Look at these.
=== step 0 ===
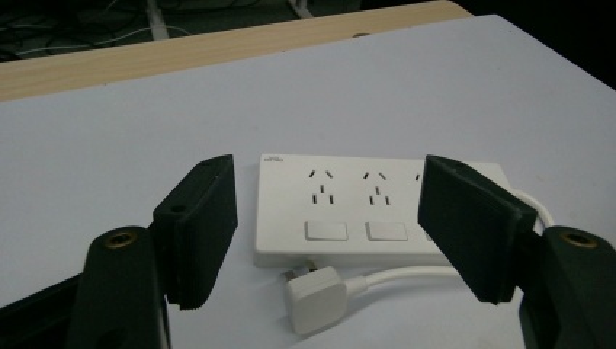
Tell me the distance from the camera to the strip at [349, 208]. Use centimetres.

23.4 centimeters.

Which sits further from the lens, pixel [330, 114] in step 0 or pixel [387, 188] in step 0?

Pixel [330, 114] in step 0.

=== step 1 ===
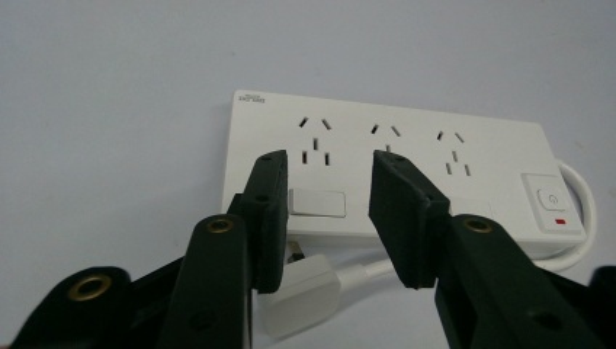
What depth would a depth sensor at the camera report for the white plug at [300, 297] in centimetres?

13.4 centimeters.

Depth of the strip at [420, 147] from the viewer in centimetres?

19.0 centimeters.

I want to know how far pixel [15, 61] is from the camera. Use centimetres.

19.4 centimeters.

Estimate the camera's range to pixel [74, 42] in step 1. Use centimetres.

20.9 centimeters.

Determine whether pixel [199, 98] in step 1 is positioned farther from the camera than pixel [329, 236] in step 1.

Yes.

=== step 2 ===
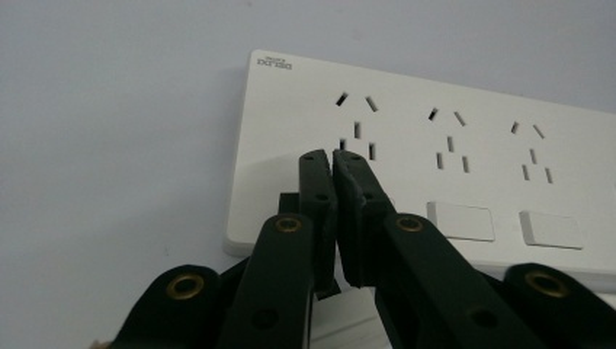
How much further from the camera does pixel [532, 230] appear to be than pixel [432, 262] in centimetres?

6.7 centimeters.

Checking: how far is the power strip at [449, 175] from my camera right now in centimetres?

13.3 centimeters.

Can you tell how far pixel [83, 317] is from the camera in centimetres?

11.2 centimeters.

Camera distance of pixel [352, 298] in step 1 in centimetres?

16.8 centimeters.

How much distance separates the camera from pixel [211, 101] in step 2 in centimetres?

15.2 centimeters.

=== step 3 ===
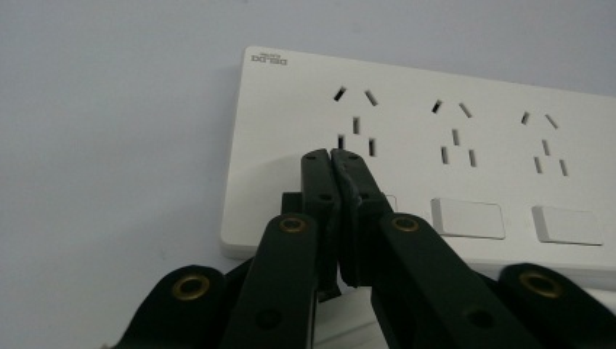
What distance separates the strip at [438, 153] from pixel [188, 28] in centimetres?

13.8 centimeters.

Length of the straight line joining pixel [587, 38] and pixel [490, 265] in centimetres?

18.8 centimeters.

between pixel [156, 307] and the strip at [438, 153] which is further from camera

The strip at [438, 153].

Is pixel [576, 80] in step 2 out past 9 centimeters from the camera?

Yes.

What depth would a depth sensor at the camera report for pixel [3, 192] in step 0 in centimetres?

23.6 centimeters.

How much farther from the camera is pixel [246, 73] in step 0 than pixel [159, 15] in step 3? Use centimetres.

19.2 centimeters.

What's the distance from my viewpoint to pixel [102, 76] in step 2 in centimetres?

14.5 centimeters.

